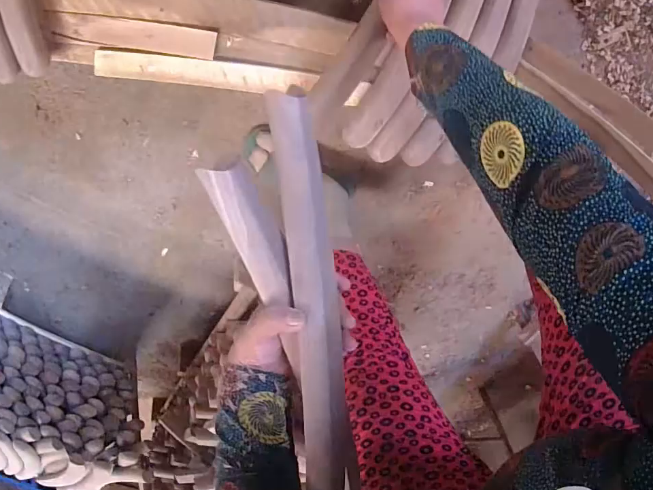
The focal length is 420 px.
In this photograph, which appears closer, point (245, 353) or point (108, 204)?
point (245, 353)

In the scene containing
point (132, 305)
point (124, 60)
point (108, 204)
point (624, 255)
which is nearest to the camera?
point (624, 255)

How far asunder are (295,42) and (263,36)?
0.046 meters

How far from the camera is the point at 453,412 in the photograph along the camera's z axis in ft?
6.484

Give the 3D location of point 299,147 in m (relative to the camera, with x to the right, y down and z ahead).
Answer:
(-0.021, -0.073, 0.310)

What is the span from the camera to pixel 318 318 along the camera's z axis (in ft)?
1.107

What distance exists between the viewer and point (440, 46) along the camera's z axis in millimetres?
333

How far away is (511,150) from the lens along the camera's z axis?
263 millimetres

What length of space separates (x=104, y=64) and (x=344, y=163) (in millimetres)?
487

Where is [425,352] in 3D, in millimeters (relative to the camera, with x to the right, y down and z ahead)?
(338, 383, 1406)

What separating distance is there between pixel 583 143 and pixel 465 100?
102 mm

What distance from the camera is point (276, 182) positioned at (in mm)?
316

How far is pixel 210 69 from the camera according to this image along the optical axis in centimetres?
53.2

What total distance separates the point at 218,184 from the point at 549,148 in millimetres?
229

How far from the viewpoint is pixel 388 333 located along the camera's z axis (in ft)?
2.089

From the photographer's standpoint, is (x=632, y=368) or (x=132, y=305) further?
(x=132, y=305)

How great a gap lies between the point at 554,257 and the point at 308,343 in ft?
0.671

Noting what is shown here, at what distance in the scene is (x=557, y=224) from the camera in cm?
22.1

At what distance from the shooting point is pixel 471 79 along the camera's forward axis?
0.981ft

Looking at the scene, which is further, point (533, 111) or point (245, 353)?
point (245, 353)

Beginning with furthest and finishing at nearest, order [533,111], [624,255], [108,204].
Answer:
1. [108,204]
2. [533,111]
3. [624,255]

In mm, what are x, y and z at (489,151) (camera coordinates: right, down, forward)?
(117, -67, 281)

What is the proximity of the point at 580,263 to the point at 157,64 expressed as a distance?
0.554 metres
